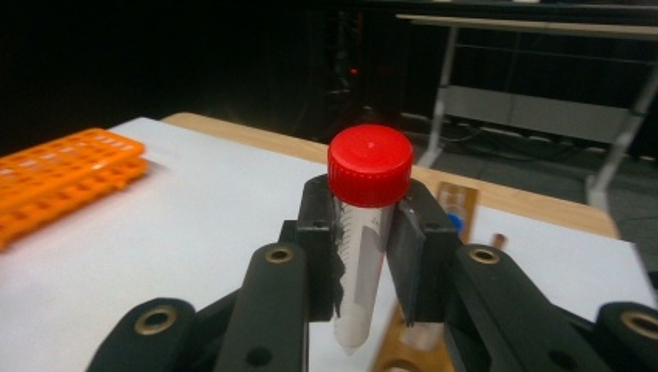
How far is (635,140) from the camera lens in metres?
1.69

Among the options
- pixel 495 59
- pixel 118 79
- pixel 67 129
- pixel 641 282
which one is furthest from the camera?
pixel 495 59

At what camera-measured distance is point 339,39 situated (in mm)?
1939

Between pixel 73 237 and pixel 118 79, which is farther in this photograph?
pixel 118 79

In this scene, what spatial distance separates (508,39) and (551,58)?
0.21 m

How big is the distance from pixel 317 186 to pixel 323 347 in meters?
0.21

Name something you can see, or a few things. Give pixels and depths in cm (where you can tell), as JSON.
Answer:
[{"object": "wooden rack", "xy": [433, 358]}, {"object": "tube", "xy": [362, 262], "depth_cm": 9.2}]

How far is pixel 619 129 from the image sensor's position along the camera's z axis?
1362 mm

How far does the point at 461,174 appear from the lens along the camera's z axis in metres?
1.66

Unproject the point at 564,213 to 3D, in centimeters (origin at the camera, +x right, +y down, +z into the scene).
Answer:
(31.2, 3.5, 44.1)

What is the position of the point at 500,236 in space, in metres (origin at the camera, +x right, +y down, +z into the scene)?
(0.138, 0.040, 0.269)

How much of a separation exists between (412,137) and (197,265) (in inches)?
71.57

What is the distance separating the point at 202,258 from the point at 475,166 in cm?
164.3

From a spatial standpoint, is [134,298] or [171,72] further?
[171,72]

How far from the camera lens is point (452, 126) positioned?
211.2 cm

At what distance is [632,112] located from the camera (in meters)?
1.28

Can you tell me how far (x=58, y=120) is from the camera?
1.01m

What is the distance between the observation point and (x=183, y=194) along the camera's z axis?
1.467 feet
